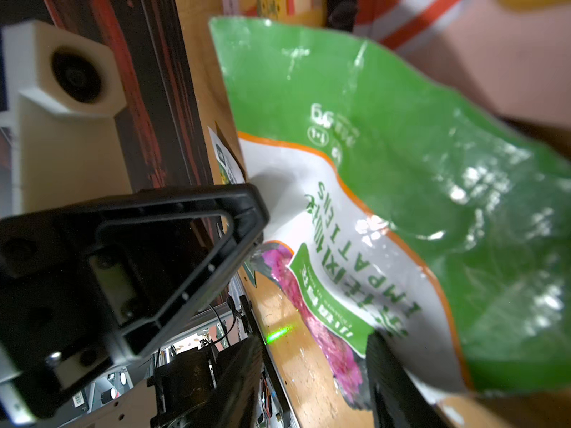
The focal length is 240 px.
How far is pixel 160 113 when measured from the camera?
0.464 metres

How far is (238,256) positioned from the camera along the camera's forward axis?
3.46 inches

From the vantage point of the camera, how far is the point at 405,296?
0.076 metres

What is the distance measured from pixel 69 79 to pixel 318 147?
11.3cm

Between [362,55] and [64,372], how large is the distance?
5.14 inches

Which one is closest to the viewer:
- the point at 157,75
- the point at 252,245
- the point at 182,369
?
the point at 252,245

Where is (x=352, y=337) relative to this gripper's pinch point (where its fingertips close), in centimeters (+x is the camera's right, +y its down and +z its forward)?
(1.8, -0.2, 0.3)

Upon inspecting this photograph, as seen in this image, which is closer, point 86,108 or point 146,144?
point 86,108

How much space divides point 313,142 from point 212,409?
75mm

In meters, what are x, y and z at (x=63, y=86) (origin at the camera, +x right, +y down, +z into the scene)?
(-0.092, -0.050, 0.109)

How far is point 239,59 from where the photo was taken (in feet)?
0.247

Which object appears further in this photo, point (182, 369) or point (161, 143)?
point (161, 143)

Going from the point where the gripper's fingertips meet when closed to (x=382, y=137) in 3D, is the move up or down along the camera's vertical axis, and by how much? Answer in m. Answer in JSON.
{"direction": "up", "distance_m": 0.067}

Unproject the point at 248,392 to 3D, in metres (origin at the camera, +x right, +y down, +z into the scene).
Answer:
(-0.012, 0.055, 0.081)

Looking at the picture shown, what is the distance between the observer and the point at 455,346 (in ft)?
0.218

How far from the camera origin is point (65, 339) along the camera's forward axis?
0.298 ft

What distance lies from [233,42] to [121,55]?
0.447m

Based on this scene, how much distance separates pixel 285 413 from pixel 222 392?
12.84 inches

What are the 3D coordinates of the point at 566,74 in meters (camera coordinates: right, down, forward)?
(0.041, -0.019, 0.030)

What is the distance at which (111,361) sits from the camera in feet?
0.322

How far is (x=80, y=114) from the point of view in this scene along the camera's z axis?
113 mm

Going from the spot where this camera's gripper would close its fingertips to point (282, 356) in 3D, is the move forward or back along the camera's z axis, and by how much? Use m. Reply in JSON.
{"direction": "forward", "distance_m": 0.186}

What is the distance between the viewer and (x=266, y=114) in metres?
0.079

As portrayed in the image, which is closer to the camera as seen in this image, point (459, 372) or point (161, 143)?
point (459, 372)

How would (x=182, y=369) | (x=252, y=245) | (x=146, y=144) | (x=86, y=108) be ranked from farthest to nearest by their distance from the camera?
1. (x=146, y=144)
2. (x=182, y=369)
3. (x=86, y=108)
4. (x=252, y=245)

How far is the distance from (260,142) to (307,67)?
0.089 ft

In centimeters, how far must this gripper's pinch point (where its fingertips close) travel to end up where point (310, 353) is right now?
9.0
